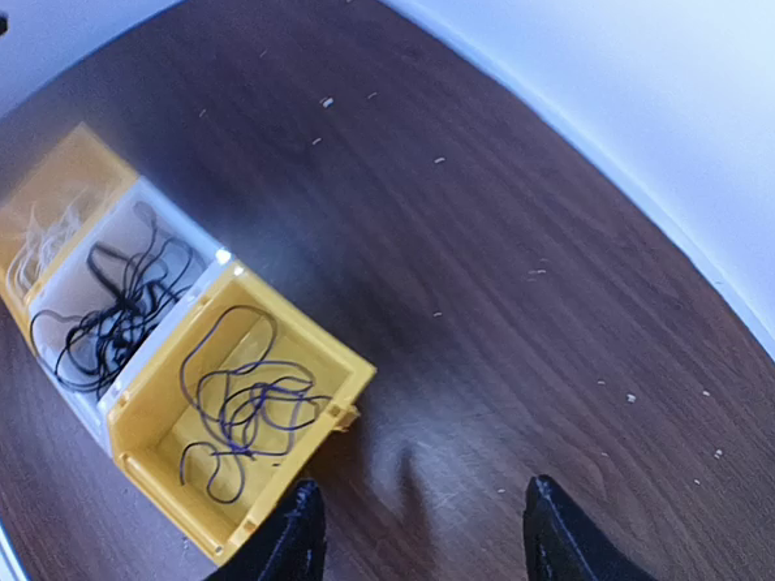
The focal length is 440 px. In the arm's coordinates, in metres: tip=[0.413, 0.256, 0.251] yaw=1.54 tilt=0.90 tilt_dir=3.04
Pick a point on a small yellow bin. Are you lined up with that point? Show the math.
Small yellow bin: pixel (153, 424)
Going straight down, the gripper lands at: (398, 487)
Gap right in the picture ≈ -0.180 m
Gap up in the picture ≈ 0.030 m
Picture right, in the arm's axes = (cos(yaw), sin(yaw)) = (cos(1.54), sin(1.54)) = (0.031, 1.000)
Picture up, in the arm's axes = (-sin(yaw), cos(yaw)) = (-1.000, 0.031)
Move = gap right × picture right + gap up × picture up = -0.180 × (0.031, 1.000) + 0.030 × (-1.000, 0.031) = (-0.036, -0.179) m
New position = tip + move = (0.413, 0.256) + (-0.036, -0.179) = (0.377, 0.077) m
Distance to move = √((-0.036)² + (-0.179)²) = 0.183 m
Lined up (within 0.02 m)? 0.183 ≥ 0.02, so no
